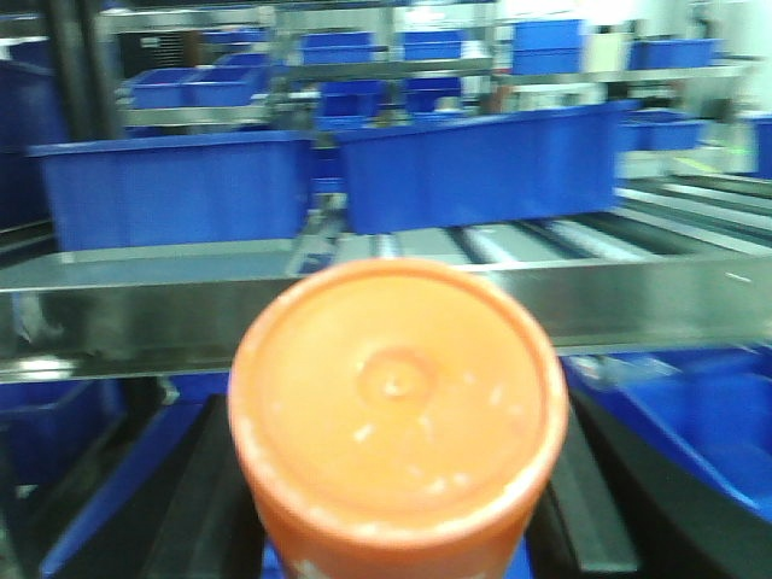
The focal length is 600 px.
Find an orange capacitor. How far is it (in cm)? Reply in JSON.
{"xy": [398, 398], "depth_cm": 8.4}
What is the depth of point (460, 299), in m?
0.094
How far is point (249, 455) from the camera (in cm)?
7.9
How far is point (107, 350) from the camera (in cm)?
64.6
